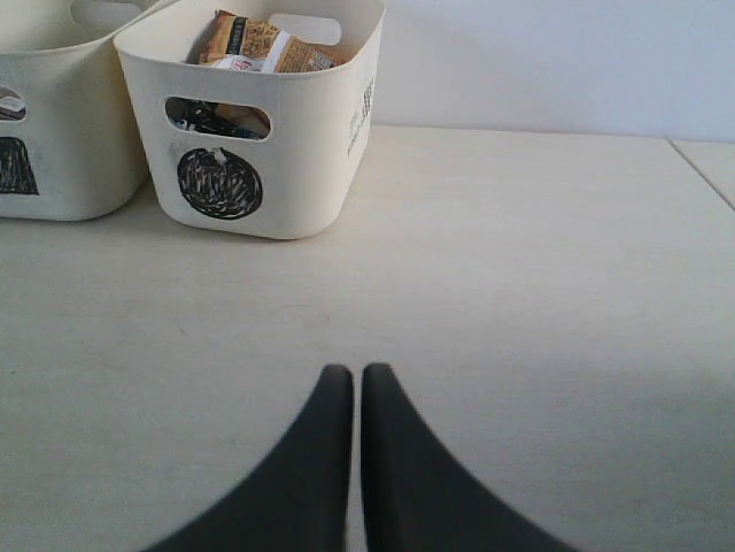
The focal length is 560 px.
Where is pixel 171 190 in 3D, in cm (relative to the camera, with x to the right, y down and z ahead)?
(-15.3, -4.9, 44.8)

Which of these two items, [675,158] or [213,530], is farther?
[675,158]

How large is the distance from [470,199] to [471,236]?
0.202ft

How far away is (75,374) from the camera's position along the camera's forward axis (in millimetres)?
344

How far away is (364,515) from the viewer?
0.099 metres

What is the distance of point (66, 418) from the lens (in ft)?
1.047

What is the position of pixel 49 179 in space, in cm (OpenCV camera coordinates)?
(-24.5, -5.6, 44.3)

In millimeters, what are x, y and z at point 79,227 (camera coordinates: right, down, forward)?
(-235, -21, 470)

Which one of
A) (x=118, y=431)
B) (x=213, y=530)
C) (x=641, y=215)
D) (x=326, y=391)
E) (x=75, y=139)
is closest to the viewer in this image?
(x=213, y=530)

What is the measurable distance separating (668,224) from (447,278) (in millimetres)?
226

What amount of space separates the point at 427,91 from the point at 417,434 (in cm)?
58.6

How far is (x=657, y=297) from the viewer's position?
16.74 inches

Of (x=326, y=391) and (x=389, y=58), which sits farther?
(x=389, y=58)

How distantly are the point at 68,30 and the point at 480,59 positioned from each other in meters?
0.432

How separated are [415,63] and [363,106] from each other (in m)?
0.145

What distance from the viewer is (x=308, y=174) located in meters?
0.423

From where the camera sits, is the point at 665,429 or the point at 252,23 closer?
the point at 665,429

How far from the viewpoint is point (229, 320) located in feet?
1.271

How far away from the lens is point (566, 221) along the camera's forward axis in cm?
50.6

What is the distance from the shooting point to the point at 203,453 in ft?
0.997

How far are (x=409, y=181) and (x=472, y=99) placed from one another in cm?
15.0

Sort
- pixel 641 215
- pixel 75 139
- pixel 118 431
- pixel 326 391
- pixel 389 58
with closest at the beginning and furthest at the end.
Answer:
pixel 326 391
pixel 118 431
pixel 75 139
pixel 641 215
pixel 389 58

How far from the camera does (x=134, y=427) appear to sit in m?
0.316
